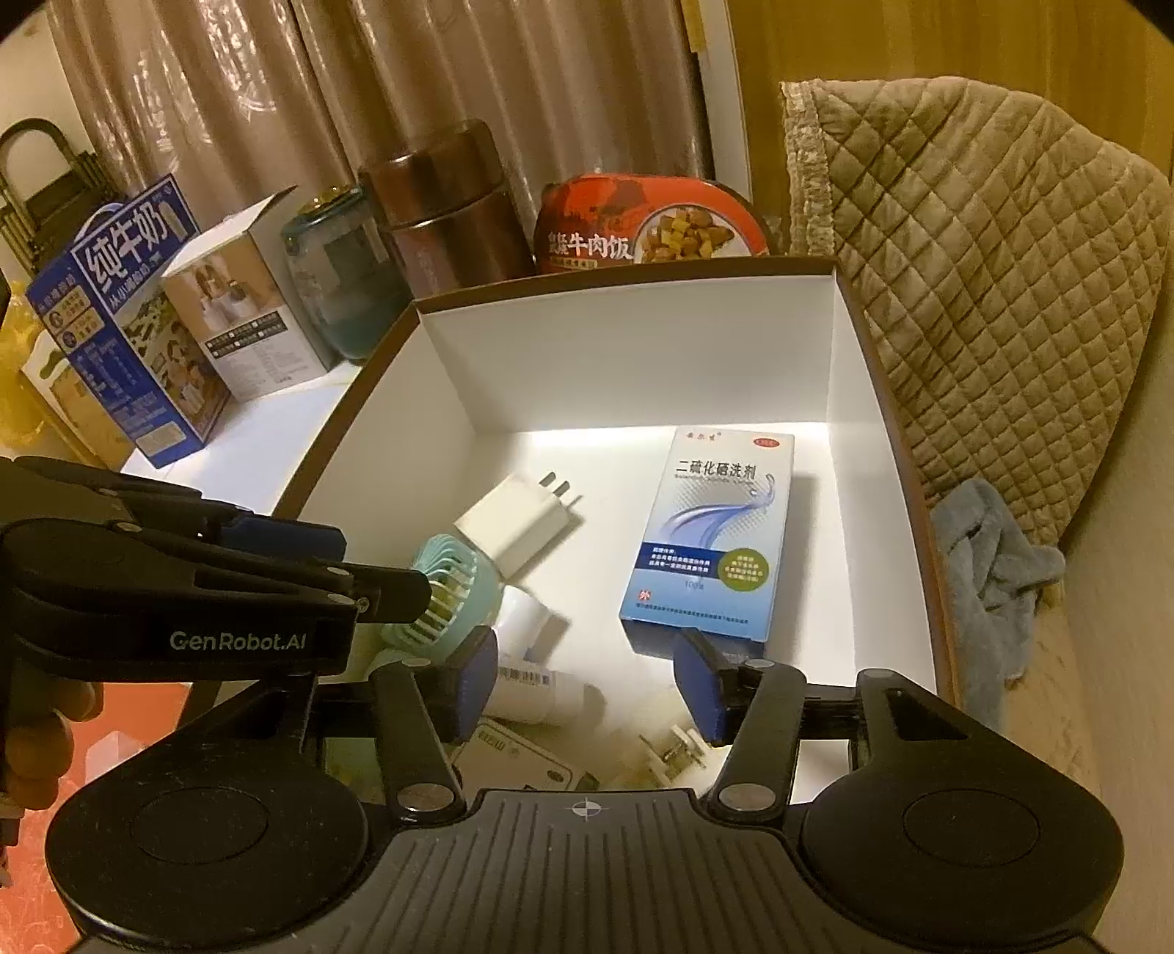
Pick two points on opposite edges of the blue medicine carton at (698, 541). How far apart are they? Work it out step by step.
True size ≈ 6.3 cm
Endpoints: (644, 533), (780, 554)
Size in pixels = sqrt((780 - 644)^2 + (554 - 533)^2) = 138 px
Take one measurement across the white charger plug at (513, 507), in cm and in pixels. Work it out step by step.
True size ≈ 4.4 cm
Endpoints: (495, 487), (546, 543)
Size in pixels = sqrt((546 - 495)^2 + (543 - 487)^2) = 76 px
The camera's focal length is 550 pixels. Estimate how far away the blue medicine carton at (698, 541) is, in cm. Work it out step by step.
Distance = focal length * true size / size in pixels = 550 * 6.3 / 138 = 25.1 cm
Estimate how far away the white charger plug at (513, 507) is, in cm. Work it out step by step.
Distance = focal length * true size / size in pixels = 550 * 4.4 / 76 = 31.8 cm
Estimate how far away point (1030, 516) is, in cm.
50.3
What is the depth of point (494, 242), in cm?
38.3
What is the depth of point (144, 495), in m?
0.141
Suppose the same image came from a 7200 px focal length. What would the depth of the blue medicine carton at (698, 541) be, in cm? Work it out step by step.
Distance = focal length * true size / size in pixels = 7200 * 6.3 / 138 = 328.7 cm
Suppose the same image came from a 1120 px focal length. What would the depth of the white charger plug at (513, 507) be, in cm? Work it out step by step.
Distance = focal length * true size / size in pixels = 1120 * 4.4 / 76 = 64.8 cm
